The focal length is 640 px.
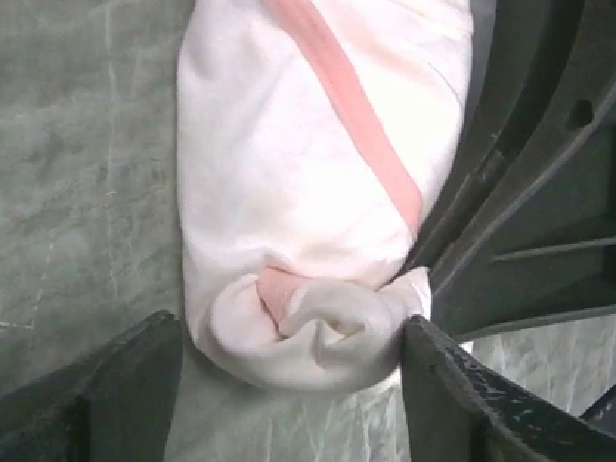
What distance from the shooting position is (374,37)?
17.9cm

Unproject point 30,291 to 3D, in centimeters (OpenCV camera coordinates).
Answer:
(-5.7, 1.2, 13.0)

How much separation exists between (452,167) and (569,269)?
0.156ft

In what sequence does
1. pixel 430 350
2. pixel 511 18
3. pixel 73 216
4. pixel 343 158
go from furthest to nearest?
1. pixel 511 18
2. pixel 343 158
3. pixel 73 216
4. pixel 430 350

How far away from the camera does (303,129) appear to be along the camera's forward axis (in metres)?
0.158

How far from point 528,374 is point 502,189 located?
0.130 metres

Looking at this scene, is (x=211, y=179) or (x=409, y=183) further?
(x=409, y=183)

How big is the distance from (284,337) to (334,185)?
4.2 centimetres

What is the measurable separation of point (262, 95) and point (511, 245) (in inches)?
3.37

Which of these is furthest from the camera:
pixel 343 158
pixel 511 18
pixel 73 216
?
pixel 511 18

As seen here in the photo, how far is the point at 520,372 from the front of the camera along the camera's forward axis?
0.275m

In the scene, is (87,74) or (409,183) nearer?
(87,74)

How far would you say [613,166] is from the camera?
0.189 m

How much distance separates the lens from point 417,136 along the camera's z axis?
0.597 feet

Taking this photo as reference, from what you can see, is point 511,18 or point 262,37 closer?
point 262,37

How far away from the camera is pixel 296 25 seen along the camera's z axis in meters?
0.149

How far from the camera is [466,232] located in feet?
0.596

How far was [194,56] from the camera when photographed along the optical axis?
0.482 ft

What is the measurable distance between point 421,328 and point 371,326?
0.024m

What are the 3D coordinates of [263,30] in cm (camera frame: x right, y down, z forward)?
(-1.0, -4.6, 14.6)

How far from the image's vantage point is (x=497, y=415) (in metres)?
0.085

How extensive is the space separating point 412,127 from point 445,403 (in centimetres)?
10.2

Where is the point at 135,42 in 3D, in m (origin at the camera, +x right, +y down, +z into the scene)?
(-0.039, -0.042, 0.143)
